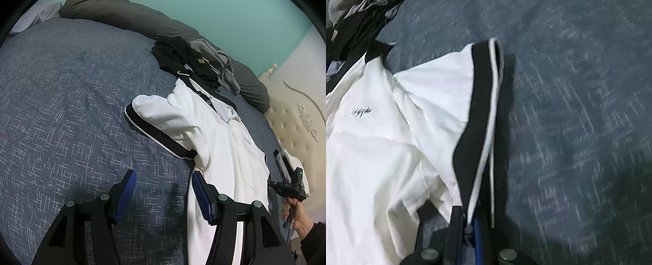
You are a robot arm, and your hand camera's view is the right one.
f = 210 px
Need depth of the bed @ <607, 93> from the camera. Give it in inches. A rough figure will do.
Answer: 5 in
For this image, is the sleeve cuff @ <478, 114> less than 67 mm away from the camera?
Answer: no
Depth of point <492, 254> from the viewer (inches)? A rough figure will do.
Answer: 3 in
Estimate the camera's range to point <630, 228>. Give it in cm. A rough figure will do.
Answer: 8 cm
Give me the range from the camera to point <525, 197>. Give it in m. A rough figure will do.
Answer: 0.11 m
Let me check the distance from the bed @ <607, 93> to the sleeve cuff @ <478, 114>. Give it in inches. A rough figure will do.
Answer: 3 in
